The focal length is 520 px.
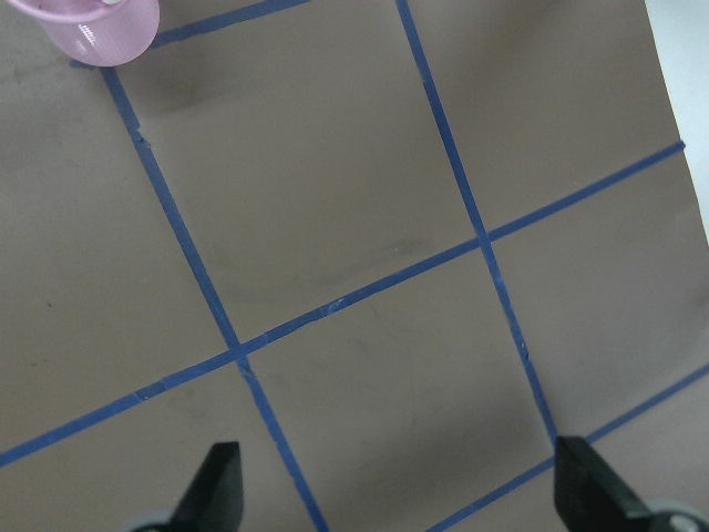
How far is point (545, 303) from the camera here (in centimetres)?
49.4

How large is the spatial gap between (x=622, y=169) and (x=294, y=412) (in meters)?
0.386

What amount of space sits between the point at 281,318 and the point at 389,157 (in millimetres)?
165

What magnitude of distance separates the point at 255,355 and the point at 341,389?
0.082m

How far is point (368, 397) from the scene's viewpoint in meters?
0.458

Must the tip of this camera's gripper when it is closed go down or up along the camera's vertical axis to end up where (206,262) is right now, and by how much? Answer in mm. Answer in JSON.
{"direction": "up", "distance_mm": 61}

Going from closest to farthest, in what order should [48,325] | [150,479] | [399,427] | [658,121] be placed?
1. [48,325]
2. [150,479]
3. [399,427]
4. [658,121]

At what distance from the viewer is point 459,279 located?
469 millimetres

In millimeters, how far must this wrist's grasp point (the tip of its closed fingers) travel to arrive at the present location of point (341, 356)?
290

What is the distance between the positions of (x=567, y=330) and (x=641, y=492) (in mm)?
207

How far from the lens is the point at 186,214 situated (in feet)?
1.331

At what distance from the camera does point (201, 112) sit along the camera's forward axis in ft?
1.316

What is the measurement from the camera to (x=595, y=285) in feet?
1.660

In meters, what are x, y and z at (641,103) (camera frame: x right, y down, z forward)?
(0.277, -0.158, 0.499)

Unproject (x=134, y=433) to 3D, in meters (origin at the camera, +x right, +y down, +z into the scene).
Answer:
(-0.178, 0.134, 0.412)

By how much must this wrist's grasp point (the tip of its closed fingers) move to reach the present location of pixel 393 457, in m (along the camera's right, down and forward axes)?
(0.022, 0.116, 0.309)

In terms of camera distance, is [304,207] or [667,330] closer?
[304,207]

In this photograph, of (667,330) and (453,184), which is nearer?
(453,184)

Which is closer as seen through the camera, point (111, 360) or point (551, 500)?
point (111, 360)

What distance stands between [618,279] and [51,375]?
512mm

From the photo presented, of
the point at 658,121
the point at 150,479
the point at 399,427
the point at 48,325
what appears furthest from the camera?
the point at 658,121

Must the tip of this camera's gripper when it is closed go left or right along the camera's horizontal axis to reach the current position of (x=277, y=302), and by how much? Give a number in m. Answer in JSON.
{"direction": "left", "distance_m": 0.078}

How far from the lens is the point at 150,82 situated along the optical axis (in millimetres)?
390

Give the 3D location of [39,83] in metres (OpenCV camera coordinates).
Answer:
(-0.230, -0.132, 0.371)

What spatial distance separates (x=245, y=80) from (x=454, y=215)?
0.210m

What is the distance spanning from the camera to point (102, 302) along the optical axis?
0.397m

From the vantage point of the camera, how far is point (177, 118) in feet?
1.304
